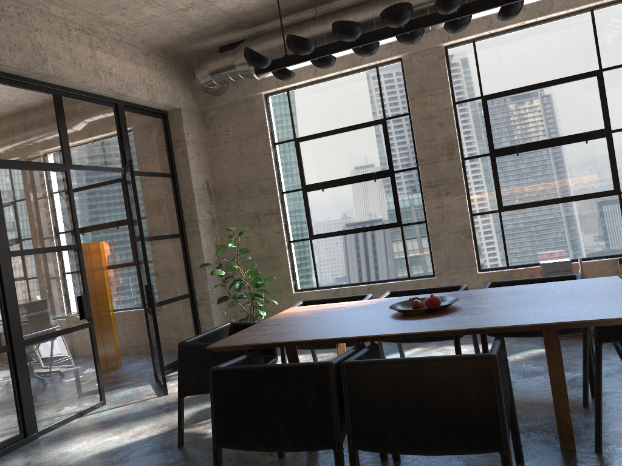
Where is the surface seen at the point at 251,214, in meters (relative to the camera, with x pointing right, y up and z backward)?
(-0.77, 0.24, -6.91)

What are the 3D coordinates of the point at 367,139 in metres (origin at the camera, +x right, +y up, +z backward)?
(0.66, 1.11, -6.35)

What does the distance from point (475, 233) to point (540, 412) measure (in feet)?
9.17

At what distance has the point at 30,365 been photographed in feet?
14.9

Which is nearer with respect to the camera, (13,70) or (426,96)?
(13,70)

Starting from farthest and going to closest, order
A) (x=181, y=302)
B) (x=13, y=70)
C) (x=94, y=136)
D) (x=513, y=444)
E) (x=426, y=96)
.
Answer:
(x=181, y=302)
(x=426, y=96)
(x=94, y=136)
(x=13, y=70)
(x=513, y=444)

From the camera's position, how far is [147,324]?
591 cm

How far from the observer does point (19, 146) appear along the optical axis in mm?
4731

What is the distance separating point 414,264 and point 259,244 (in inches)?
77.9

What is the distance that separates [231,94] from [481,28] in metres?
3.07

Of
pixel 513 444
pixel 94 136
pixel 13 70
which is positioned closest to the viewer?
pixel 513 444

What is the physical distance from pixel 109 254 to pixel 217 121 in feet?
8.62

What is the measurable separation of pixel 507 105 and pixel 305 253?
288cm

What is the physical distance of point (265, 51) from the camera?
232 inches

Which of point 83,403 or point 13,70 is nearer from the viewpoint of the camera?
point 13,70

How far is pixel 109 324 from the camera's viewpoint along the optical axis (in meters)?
6.88

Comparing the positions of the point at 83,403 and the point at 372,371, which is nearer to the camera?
the point at 372,371

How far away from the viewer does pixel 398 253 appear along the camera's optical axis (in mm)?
6301

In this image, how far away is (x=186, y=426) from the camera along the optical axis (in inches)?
165

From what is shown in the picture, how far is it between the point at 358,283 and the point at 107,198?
394 cm

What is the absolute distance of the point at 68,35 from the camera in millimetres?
5124

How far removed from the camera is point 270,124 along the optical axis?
6779 mm

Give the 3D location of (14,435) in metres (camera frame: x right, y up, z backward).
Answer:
(-2.37, -1.62, -4.31)
